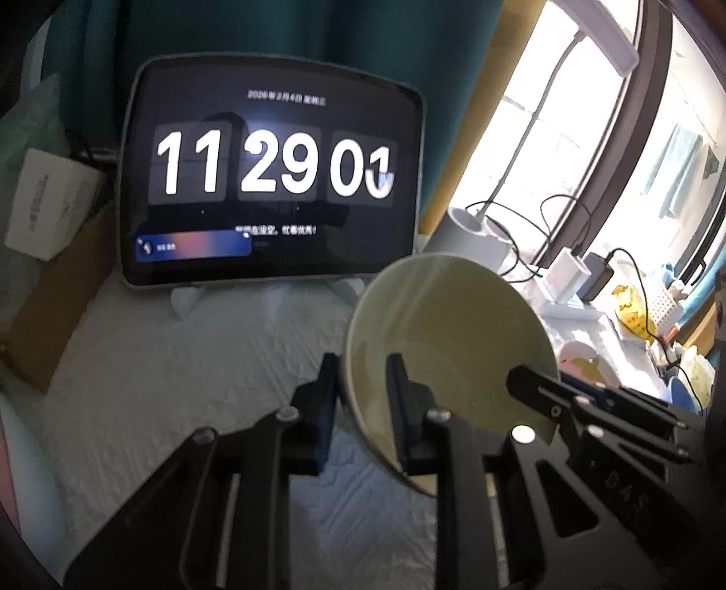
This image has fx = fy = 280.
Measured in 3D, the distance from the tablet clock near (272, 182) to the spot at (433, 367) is 16.2 cm.
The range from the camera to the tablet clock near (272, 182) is 17.9 cm.
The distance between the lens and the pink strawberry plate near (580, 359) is 19.0 cm.
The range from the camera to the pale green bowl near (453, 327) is 15.8 cm.
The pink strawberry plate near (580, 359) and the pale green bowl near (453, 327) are 15.5 cm apart.
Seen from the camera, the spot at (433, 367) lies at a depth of 15.5 cm.
